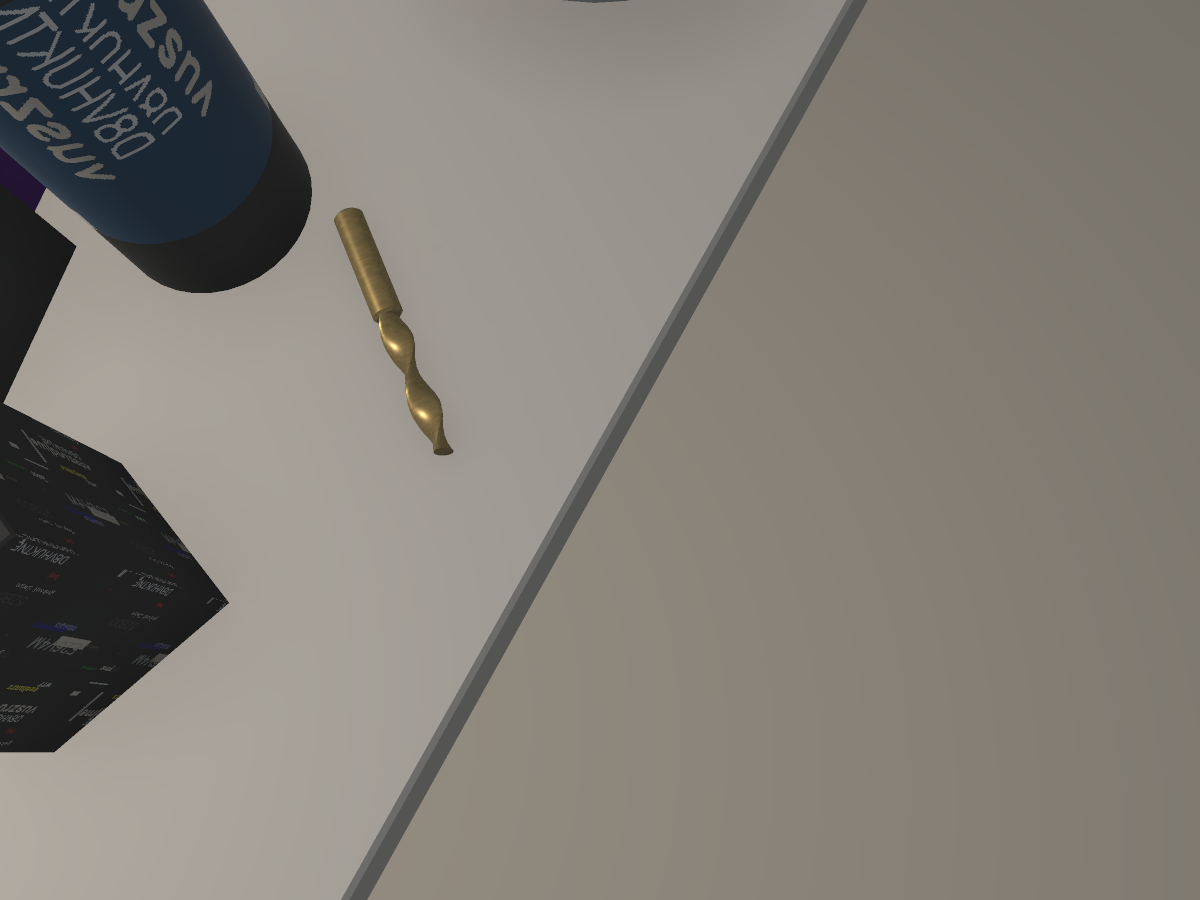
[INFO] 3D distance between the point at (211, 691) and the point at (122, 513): 0.067 m
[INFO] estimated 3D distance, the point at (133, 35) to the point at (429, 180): 0.132 m
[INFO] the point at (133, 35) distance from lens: 0.279 m
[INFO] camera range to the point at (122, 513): 0.329 m
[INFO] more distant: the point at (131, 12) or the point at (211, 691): The point at (211, 691)
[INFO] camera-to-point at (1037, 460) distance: 1.020 m
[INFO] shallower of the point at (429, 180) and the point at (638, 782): The point at (429, 180)
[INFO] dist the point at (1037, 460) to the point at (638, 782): 0.493 m
